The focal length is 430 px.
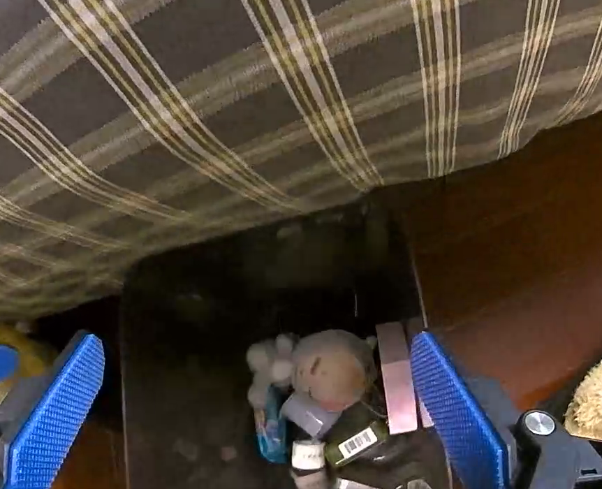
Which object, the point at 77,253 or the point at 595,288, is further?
the point at 595,288

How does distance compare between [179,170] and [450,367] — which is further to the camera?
[179,170]

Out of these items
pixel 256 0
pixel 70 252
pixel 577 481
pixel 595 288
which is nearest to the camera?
pixel 577 481

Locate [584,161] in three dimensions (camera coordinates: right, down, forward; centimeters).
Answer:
(29.0, -7.8, 36.3)

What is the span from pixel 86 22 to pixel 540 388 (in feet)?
1.299

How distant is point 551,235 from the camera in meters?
0.354

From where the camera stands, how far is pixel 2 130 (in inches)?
3.92

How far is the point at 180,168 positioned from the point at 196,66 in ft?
0.144

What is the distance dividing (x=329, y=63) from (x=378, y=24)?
0.70 inches

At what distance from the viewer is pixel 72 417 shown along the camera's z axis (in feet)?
0.291

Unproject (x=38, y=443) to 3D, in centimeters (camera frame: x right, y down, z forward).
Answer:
(-5.3, 4.2, 7.0)

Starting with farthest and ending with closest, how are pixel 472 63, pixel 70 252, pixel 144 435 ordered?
pixel 144 435, pixel 70 252, pixel 472 63

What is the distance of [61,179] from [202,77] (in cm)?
6.2

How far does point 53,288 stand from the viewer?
0.237m

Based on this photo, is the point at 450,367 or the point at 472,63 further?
the point at 472,63

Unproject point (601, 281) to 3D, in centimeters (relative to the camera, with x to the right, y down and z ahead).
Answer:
(28.0, 3.7, 32.7)

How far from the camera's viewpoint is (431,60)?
11.9cm

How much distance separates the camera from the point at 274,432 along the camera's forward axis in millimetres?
396

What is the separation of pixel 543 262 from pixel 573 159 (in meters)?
0.114

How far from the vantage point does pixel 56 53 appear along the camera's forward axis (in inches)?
3.33

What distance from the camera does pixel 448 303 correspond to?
36.5 centimetres

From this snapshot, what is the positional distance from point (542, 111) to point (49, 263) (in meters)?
0.245

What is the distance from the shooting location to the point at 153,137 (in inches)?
4.68
